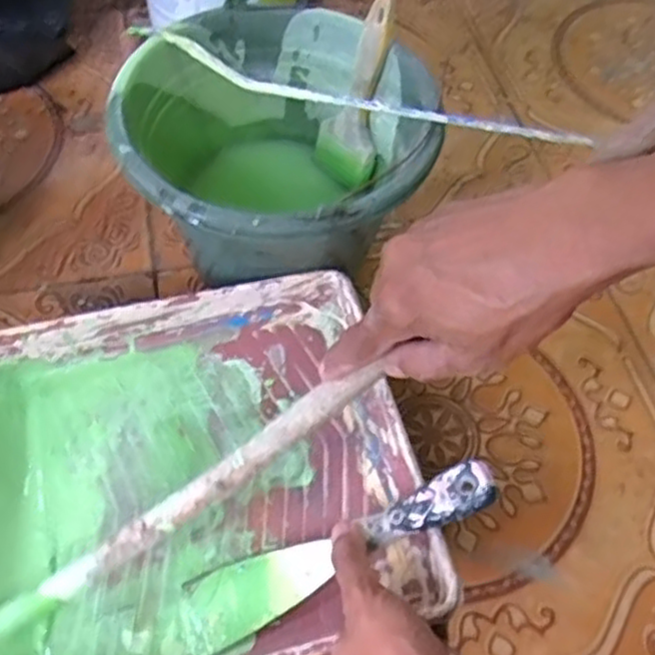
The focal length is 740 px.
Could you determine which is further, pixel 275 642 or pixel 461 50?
pixel 461 50

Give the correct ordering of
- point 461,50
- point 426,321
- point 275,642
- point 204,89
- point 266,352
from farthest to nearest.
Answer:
point 461,50 > point 204,89 > point 266,352 > point 275,642 > point 426,321

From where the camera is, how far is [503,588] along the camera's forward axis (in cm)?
53.5

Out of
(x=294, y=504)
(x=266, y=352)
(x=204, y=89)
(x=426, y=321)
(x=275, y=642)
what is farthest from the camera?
(x=204, y=89)

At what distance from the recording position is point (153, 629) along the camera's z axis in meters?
0.464

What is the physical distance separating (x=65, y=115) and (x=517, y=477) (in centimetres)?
58.5

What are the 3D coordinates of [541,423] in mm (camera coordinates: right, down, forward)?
(174, 78, 609)

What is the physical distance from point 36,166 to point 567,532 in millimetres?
597

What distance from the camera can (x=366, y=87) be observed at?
622 millimetres

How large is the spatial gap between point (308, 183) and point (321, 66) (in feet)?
0.353

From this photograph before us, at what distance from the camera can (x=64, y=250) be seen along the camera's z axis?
0.686m

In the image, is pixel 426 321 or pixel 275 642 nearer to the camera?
pixel 426 321

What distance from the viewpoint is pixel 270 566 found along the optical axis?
46.1cm

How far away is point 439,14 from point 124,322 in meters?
0.626

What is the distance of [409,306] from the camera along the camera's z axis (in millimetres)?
322

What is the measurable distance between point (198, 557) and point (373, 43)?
0.413 m

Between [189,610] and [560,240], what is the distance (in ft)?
1.059

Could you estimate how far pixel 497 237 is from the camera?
310 mm

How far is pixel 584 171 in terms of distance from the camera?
302 millimetres

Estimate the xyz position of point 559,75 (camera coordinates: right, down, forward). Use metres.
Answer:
(0.268, -0.291, 0.859)

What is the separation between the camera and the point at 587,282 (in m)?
0.292

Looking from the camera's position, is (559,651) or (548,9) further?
(548,9)

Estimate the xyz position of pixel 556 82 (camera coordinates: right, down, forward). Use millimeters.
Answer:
(262, -281, 853)
